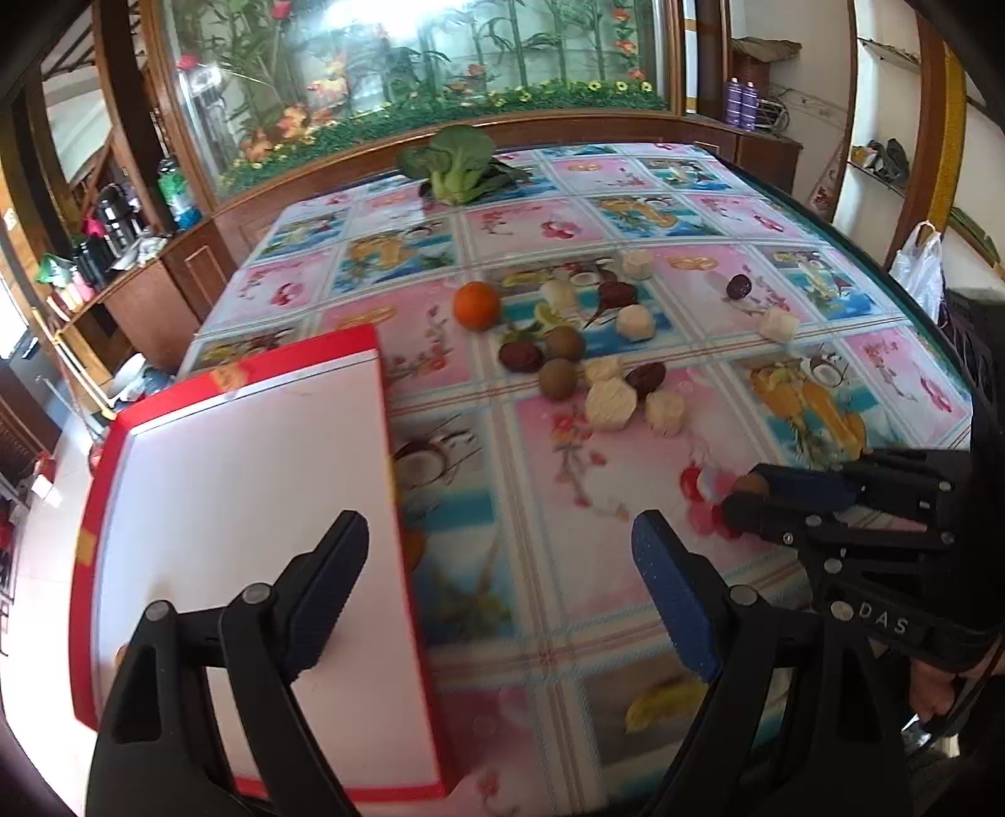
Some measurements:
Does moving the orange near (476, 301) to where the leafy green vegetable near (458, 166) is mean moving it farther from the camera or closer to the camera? Farther
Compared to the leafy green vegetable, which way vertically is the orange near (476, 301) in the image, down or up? Down
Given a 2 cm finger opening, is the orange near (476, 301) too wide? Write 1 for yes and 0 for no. 1
